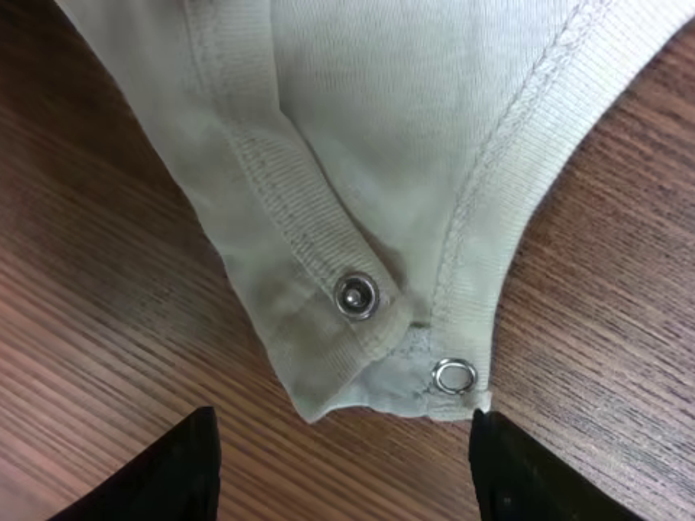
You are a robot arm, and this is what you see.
From the lens, the point at 306,55 is about 83 millimeters away.
In this image, the depth of the point at 530,333 is roughly 96 millimeters.
In this photo, of the point at 477,439 and the point at 67,431, the one closer to the camera is the point at 477,439.
